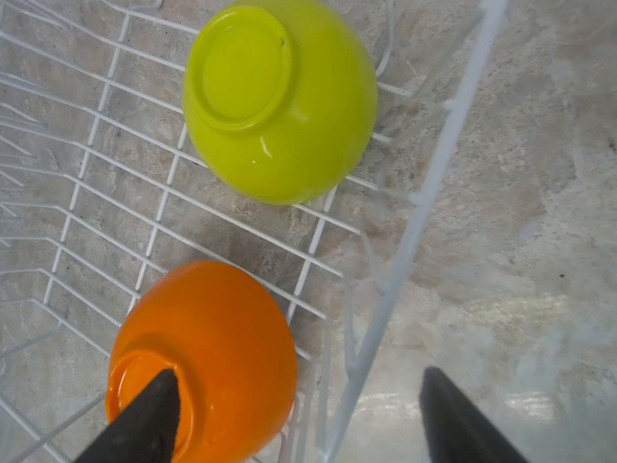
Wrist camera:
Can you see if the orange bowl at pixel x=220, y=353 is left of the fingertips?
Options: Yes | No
Yes
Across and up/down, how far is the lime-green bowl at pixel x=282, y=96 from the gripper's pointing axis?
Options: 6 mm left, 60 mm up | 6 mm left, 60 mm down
6 mm left, 60 mm up
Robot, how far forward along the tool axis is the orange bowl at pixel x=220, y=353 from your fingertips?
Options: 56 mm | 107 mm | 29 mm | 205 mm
56 mm
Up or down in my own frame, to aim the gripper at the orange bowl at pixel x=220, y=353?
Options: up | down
down
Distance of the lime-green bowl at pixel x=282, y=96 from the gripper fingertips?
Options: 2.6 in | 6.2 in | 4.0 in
4.0 in
